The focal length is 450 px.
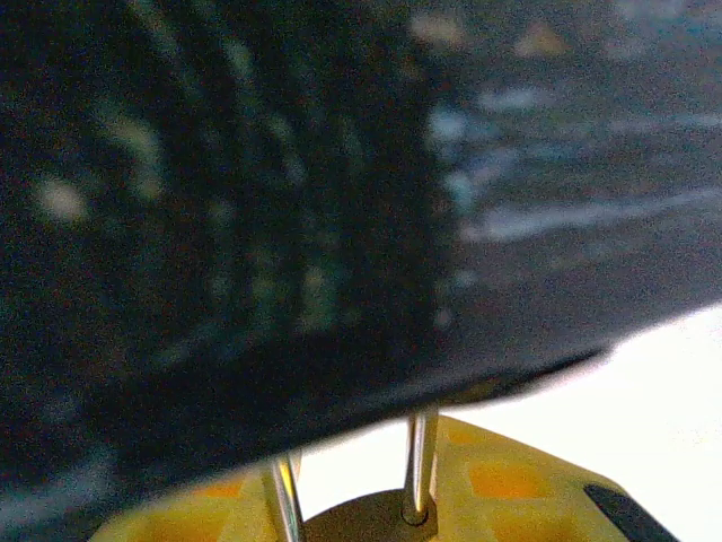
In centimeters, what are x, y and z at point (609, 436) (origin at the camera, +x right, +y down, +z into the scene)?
(8.9, 5.6, 15.3)

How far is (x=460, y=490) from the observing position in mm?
62

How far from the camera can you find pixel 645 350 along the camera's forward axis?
15.9 cm

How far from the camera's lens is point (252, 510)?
0.188 ft

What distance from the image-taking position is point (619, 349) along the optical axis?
0.153 metres

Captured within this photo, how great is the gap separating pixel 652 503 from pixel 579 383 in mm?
66

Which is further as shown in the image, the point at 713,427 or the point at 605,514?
the point at 713,427

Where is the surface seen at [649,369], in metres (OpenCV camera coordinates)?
(0.108, 0.035, 0.160)

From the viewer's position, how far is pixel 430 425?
0.084 meters

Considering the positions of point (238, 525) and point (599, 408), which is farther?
point (599, 408)

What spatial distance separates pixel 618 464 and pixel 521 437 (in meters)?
0.050

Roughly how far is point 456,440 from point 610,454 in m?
0.110

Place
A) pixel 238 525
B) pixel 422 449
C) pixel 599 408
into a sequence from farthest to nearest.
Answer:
pixel 599 408 > pixel 422 449 > pixel 238 525

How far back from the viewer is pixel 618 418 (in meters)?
0.155

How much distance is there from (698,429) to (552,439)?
8.2cm

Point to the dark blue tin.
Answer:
(281,203)

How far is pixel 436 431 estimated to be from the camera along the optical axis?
0.266ft

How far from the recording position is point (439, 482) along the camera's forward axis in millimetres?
66
